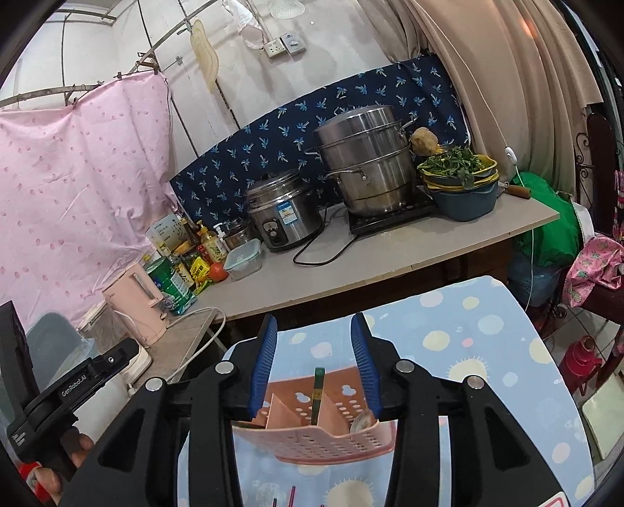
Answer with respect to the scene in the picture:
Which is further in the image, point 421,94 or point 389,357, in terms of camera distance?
point 421,94

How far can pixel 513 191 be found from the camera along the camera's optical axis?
55.6cm

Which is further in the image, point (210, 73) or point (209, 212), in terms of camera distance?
point (209, 212)

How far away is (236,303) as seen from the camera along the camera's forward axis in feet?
2.321

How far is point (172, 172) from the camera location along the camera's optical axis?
3.636 ft

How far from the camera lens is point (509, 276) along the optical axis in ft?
2.341

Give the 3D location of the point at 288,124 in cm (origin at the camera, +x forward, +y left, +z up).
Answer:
(90.2, 10.5, 58.0)

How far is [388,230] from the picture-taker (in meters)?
0.706

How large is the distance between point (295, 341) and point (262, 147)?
0.834 m

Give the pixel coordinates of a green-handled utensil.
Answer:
(318,390)

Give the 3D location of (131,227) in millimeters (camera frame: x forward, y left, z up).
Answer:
(844, 810, 152)

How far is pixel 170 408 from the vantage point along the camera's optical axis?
61 millimetres

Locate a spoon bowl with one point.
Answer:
(362, 422)

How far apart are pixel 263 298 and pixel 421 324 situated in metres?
0.427

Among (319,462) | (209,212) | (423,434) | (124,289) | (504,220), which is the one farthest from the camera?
(209,212)

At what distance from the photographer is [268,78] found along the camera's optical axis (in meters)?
0.887

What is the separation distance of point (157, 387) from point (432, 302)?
47.3cm

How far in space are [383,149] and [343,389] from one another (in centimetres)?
60.0

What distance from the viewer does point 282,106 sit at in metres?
0.862
